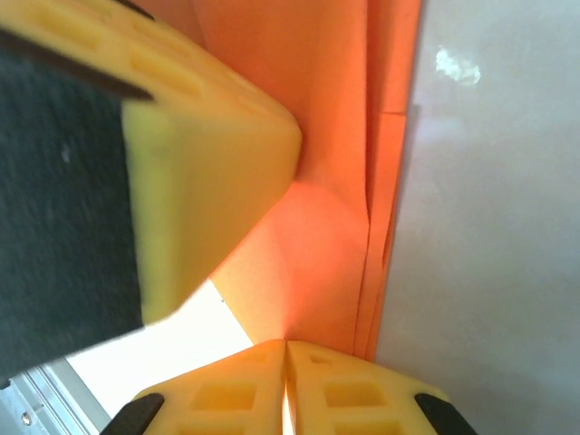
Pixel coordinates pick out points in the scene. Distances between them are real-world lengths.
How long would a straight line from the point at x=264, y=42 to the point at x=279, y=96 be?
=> 1.1 centimeters.
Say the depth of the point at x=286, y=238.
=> 8.2 centimeters.
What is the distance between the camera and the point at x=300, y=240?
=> 8.0 centimeters.
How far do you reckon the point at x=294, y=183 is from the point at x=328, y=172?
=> 0.9 centimeters.
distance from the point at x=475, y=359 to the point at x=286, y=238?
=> 4.4 centimeters.
